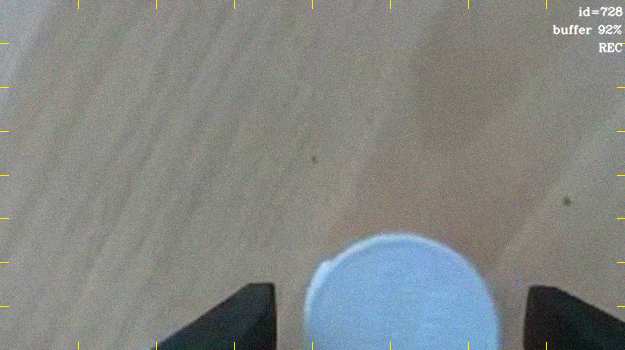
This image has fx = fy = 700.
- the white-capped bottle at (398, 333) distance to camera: 9 centimeters.
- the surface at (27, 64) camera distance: 17 centimeters.
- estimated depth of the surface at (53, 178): 17 centimeters.
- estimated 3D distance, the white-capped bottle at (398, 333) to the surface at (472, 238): 6 centimeters.
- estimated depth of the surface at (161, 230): 16 centimeters.
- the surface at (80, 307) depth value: 17 centimeters.
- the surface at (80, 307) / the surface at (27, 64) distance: 6 centimeters.
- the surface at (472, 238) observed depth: 15 centimeters.
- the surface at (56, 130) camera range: 17 centimeters.
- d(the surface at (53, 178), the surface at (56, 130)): 1 centimeter.
